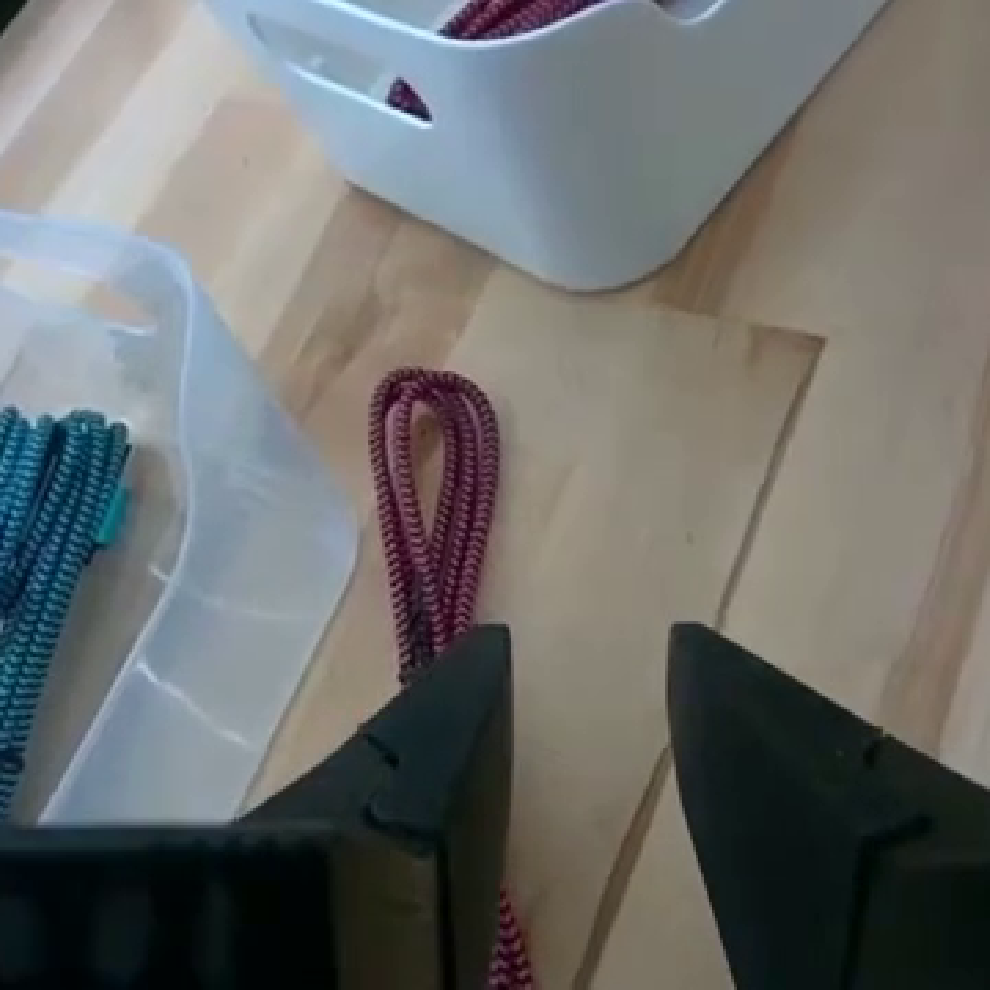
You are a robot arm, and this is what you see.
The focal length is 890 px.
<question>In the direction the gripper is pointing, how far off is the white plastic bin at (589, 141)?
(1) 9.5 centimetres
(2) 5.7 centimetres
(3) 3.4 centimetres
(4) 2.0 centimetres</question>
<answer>1</answer>
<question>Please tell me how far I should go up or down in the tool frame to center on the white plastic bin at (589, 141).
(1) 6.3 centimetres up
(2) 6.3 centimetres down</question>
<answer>1</answer>
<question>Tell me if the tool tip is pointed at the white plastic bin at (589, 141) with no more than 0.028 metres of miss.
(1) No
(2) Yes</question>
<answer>1</answer>
